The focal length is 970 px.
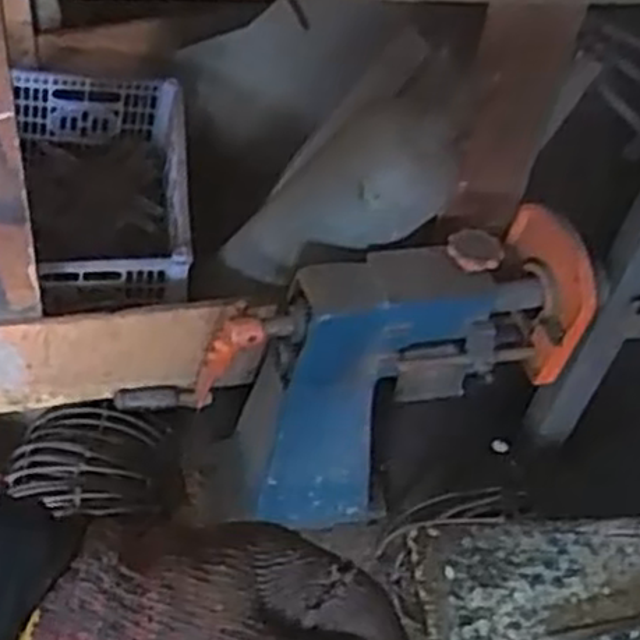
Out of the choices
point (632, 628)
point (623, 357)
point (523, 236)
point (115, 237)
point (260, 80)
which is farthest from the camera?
point (260, 80)

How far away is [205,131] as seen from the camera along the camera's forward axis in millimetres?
1864

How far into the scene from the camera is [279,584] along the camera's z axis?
34.7cm

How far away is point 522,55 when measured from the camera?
1.135 meters

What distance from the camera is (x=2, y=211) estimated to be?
1.144 meters

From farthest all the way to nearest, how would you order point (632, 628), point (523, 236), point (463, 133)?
point (523, 236) > point (463, 133) > point (632, 628)

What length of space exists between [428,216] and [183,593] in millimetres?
901

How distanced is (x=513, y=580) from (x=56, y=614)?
19.0 centimetres

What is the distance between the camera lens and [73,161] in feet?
5.245

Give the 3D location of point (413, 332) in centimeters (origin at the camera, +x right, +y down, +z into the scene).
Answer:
(11.2, 1.6, 121.5)

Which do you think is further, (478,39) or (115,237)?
(115,237)

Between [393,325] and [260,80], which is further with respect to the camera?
[260,80]

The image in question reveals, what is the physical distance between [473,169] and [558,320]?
0.692 ft

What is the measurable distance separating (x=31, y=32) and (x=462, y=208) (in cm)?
98.1

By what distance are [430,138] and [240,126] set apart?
791 mm

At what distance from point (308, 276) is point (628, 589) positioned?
32.71 inches

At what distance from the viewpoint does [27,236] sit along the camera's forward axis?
1174 mm

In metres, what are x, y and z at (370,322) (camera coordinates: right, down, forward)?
(0.058, 0.004, 1.177)

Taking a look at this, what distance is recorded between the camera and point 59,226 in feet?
5.190

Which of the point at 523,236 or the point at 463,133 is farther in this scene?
the point at 523,236

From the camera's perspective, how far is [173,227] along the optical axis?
1548mm

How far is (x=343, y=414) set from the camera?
1308mm

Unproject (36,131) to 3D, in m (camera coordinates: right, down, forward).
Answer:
(-0.483, -0.322, 1.625)
